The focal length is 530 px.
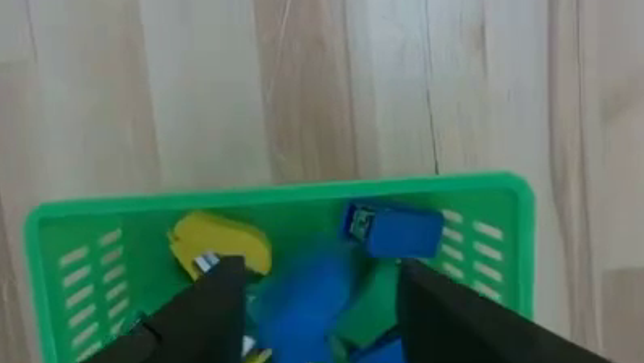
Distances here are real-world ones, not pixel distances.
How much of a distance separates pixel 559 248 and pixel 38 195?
0.214m

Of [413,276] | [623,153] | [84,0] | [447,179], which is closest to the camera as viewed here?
[413,276]

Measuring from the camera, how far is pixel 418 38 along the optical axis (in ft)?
0.681

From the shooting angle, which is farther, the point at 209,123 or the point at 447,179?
the point at 209,123

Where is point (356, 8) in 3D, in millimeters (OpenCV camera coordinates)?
(13, -66, 204)

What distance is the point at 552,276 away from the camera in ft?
0.736

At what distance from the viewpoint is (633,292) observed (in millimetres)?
227

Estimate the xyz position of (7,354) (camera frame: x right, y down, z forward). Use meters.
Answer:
(-0.135, 0.074, 0.211)

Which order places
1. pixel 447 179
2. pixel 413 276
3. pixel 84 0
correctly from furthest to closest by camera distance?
pixel 84 0, pixel 447 179, pixel 413 276

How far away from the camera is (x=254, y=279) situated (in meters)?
0.203

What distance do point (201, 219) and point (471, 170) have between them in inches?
4.27

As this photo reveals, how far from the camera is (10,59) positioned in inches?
7.73

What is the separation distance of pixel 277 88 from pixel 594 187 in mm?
133

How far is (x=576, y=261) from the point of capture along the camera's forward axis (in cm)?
22.4

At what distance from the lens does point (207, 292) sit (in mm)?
85

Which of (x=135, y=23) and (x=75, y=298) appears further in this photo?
(x=135, y=23)

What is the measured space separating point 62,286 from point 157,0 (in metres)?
0.112

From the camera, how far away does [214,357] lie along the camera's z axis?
0.074m

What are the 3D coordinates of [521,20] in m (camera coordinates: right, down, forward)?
(0.076, -0.062, 0.210)

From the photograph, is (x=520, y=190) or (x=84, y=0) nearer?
(x=520, y=190)

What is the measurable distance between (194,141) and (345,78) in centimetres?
6.4

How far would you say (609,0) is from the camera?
0.211 meters

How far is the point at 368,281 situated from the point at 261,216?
50 mm
